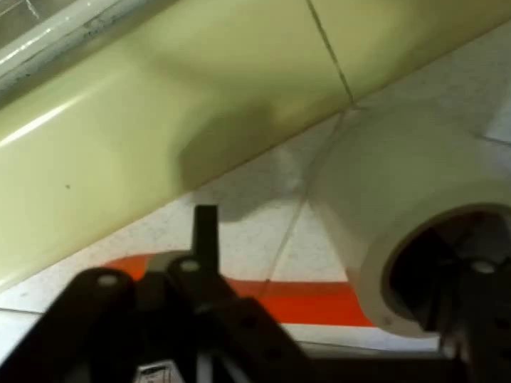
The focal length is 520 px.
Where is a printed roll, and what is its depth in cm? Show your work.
Location: (408, 179)
Endpoints: (337, 252), (507, 171)
Size in pixels = √((507 - 337)² + (252 - 171)²) = 188 px
Physical size ≈ 4.9 cm
Depth = focal length × physical size / size in pixels = 520 × 4.9 / 188 = 13.6 cm
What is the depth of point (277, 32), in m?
0.15
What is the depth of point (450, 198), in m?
0.13
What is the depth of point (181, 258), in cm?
12.7
